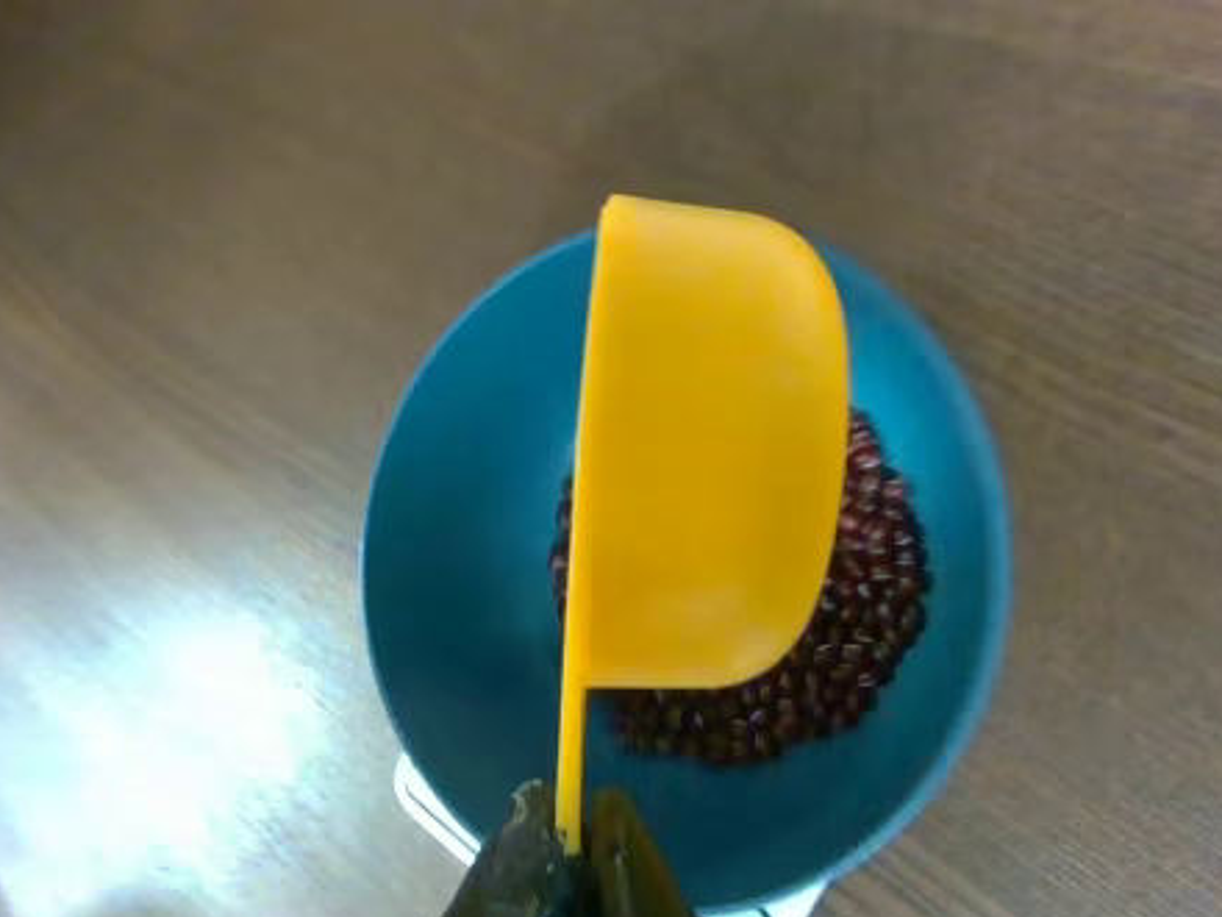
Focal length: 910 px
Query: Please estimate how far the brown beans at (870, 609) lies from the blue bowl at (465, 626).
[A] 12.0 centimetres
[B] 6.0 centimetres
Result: A
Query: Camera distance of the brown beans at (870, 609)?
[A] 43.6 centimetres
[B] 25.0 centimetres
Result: B
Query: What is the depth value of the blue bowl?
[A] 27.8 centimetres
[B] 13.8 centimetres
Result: A
